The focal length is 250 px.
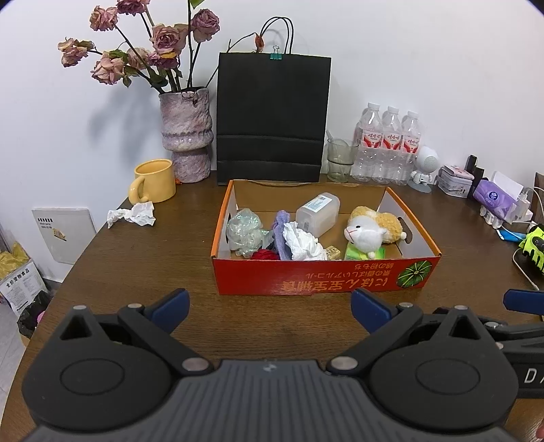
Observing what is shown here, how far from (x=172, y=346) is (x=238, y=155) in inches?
22.10

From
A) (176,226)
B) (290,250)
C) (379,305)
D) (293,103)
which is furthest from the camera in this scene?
(293,103)

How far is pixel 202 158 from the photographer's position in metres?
0.618

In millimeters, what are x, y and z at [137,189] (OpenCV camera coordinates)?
(-285, -82, 486)

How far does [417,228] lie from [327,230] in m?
0.167

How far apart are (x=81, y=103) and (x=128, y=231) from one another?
21.50 inches

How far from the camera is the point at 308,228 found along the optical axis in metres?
0.423

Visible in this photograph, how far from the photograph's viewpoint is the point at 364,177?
0.685m

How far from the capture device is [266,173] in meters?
0.609

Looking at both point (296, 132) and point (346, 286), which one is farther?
point (296, 132)

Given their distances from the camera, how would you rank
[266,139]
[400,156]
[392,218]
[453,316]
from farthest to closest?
1. [400,156]
2. [266,139]
3. [392,218]
4. [453,316]

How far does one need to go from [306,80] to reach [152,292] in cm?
51.1

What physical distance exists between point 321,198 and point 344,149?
0.260m

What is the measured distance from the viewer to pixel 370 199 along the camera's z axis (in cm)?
51.3

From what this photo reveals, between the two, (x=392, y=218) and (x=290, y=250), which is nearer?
(x=290, y=250)

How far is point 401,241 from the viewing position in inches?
16.83

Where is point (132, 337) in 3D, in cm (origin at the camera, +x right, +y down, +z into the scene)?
(-4.8, 3.8, 7.3)

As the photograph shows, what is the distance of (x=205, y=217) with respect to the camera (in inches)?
19.92

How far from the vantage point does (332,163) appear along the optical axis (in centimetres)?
66.1

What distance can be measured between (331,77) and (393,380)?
692mm

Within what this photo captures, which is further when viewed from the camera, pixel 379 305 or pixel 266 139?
pixel 266 139

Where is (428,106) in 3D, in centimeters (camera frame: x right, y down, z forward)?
(47.1, -36.3, 58.7)

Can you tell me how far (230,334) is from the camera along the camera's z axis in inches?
11.50
